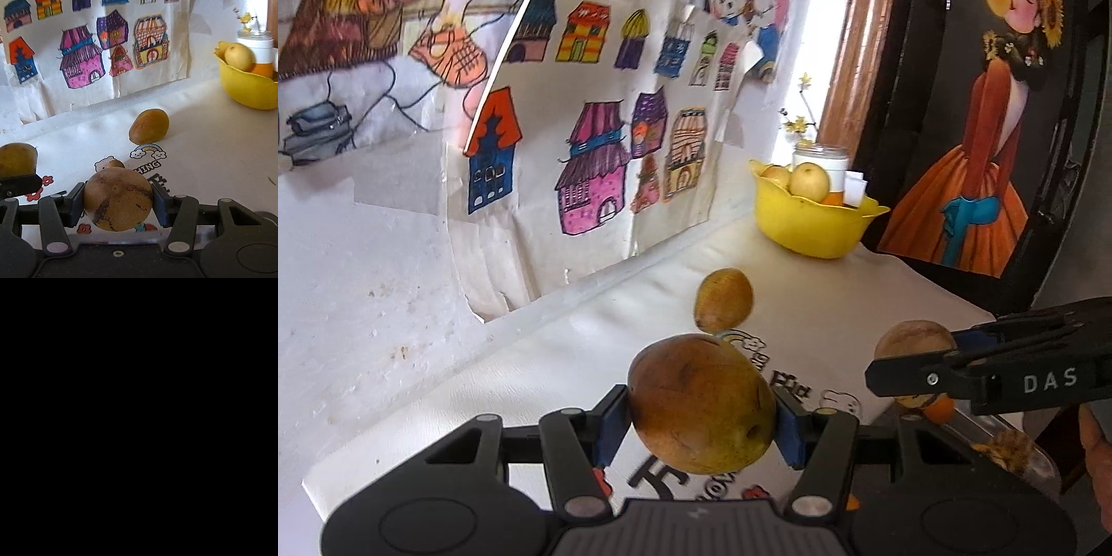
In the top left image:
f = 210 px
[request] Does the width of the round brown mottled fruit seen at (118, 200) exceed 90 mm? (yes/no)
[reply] No.
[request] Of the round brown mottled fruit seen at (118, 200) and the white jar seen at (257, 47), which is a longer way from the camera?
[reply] I'd go with the white jar.
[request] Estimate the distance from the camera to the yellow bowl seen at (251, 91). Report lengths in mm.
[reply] It's roughly 340 mm from the lens.
